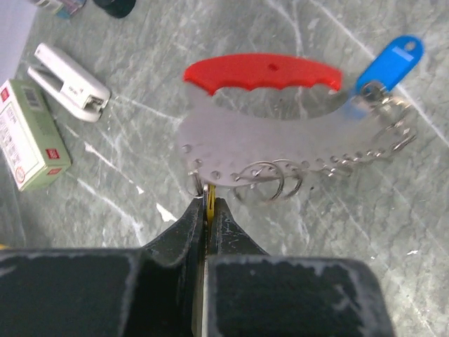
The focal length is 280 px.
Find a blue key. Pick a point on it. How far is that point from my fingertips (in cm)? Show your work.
Where the fingertips would meet: pixel (226, 205), depth ~ 14.9 cm
Blue key: pixel (401, 55), depth ~ 17.6 cm
Forward = object depth - fingertip depth = 17.6 - 14.9 = 2.7 cm
Right of the fingertips ~ 11.4 cm
Down from the fingertips ~ -9.3 cm
Total distance = sqrt(forward**2 + right**2 + down**2) = sqrt(2.7**2 + 11.4**2 + (-9.3)**2) = 15.0 cm
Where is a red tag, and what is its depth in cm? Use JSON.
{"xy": [52, 152], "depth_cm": 29.4}
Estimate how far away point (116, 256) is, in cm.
3.5
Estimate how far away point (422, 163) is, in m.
0.18
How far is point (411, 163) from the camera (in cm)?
18.1
